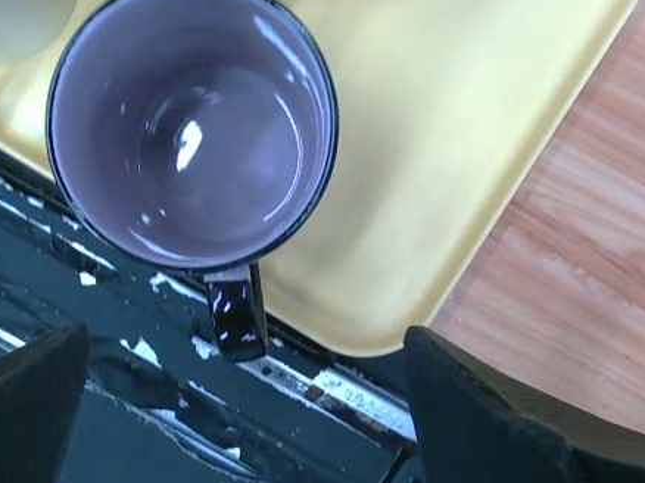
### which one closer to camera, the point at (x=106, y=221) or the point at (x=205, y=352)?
the point at (x=106, y=221)

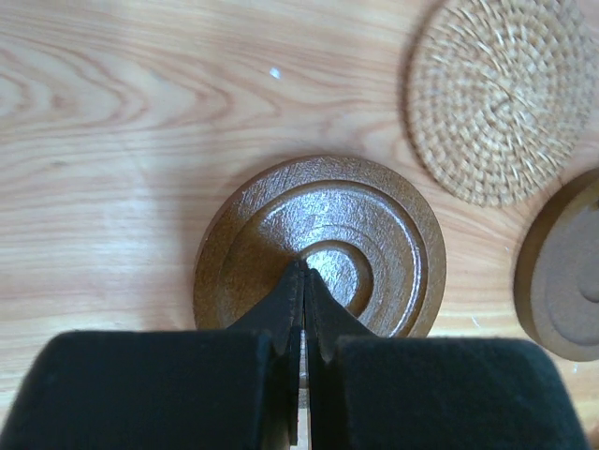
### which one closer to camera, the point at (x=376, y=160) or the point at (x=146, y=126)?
the point at (x=146, y=126)

